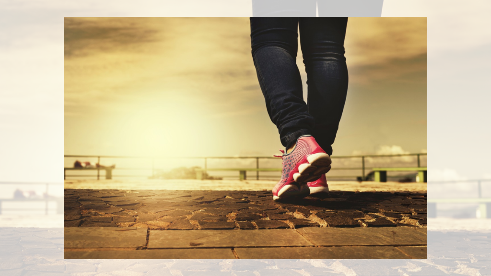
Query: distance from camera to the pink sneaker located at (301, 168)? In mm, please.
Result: 1583 mm
